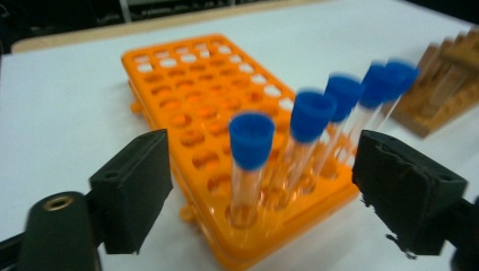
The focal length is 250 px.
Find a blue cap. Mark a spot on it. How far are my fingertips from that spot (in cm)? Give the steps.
Where the fingertips would meet: at (260, 152), depth ≈ 11.4 cm
Blue cap: at (252, 125), depth ≈ 8.8 cm
Ahead = object depth - fingertip depth = 8.8 - 11.4 = -2.6 cm
Right of the fingertips ≈ -0.5 cm
Down from the fingertips ≈ -1.1 cm
Distance = √(ahead² + right² + down²) = √((-2.6)² + (-0.5)² + (-1.1)²) = 2.9 cm
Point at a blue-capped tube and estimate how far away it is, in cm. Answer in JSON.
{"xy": [345, 87], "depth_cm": 10.6}
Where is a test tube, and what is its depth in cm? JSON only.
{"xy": [314, 105], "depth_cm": 9.7}
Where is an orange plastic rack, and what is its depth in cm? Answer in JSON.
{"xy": [198, 81], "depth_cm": 23.1}
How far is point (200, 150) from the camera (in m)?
0.17
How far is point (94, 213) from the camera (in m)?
0.06
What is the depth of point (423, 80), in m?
0.31
